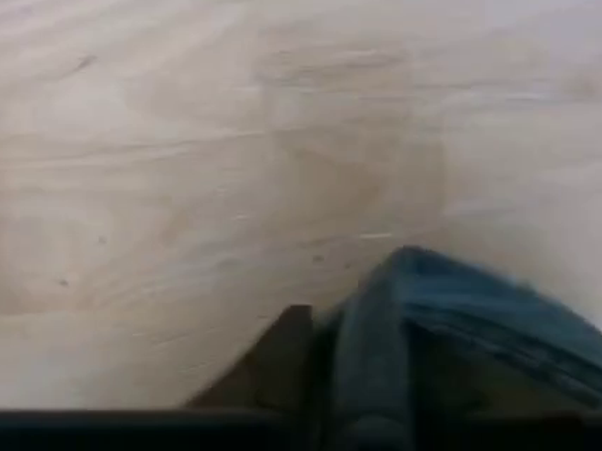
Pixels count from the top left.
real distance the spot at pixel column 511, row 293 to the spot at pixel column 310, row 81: 0.081 m.
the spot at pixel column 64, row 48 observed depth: 0.121 m.
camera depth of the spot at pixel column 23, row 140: 0.129 m.
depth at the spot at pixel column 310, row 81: 0.119 m.
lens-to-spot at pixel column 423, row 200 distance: 0.126 m.
